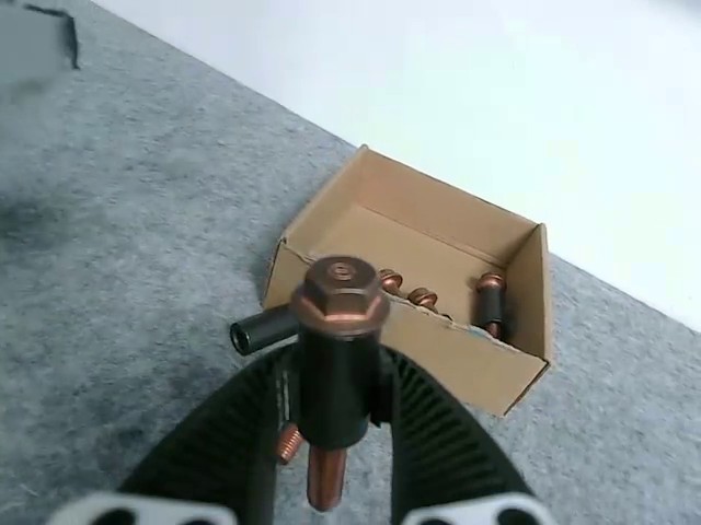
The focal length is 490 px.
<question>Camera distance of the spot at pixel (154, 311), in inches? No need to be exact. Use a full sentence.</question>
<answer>From the lens, the spot at pixel (154, 311) is about 10 in away.</answer>
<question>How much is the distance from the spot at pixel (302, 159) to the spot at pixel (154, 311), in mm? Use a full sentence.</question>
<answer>As the crow flies, the spot at pixel (302, 159) to the spot at pixel (154, 311) is 222 mm.</answer>
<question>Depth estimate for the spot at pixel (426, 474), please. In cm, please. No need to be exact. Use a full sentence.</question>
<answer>The spot at pixel (426, 474) has a depth from the camera of 8 cm.</answer>
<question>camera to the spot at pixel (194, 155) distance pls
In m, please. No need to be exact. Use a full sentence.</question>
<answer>From where the picture was taken, the spot at pixel (194, 155) is about 0.38 m away.</answer>
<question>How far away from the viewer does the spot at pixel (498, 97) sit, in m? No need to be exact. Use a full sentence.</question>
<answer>Relative to the camera, the spot at pixel (498, 97) sits at a depth of 0.42 m.</answer>
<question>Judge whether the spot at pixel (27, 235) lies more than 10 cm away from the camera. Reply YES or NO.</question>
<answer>YES.</answer>
